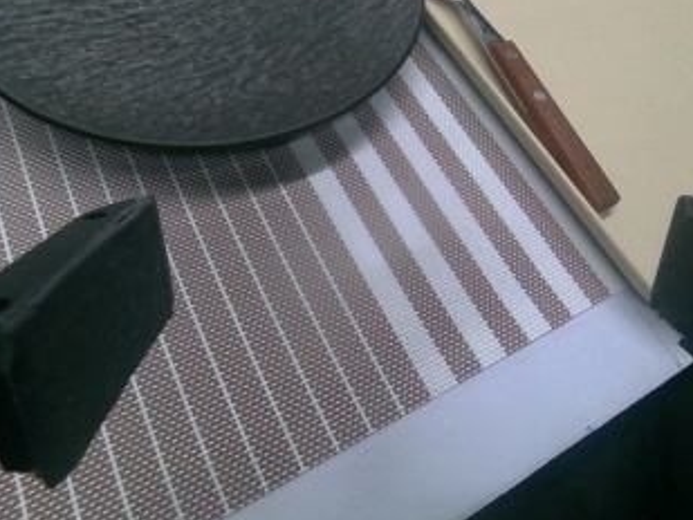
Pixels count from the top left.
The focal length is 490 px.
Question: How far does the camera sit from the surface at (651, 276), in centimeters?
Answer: 19.6

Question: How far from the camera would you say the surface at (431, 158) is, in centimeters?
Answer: 21.8

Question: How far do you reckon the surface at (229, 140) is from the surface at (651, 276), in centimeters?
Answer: 18.0

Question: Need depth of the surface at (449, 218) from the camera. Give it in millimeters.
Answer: 205

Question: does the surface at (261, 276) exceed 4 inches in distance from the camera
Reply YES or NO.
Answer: YES.

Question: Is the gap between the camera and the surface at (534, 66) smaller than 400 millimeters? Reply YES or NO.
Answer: YES.

